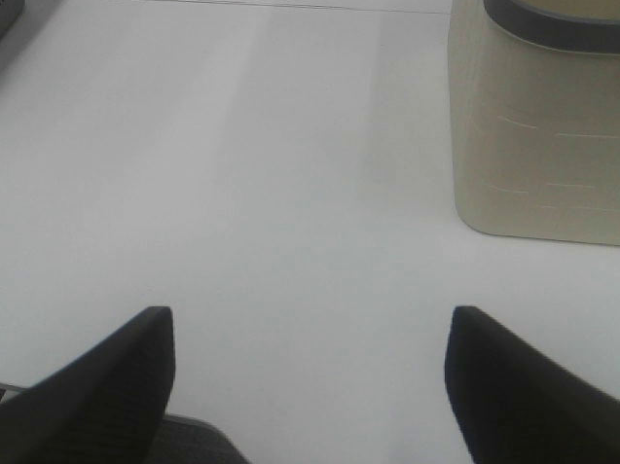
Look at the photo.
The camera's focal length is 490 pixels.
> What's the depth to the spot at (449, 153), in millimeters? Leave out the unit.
486
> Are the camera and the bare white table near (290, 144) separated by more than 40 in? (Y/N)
N.
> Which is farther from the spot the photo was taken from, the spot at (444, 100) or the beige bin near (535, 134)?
spot at (444, 100)
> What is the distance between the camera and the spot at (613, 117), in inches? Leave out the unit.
11.7
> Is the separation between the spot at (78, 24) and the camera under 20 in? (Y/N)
N.
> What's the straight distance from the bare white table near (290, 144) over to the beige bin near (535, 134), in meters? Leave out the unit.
0.249
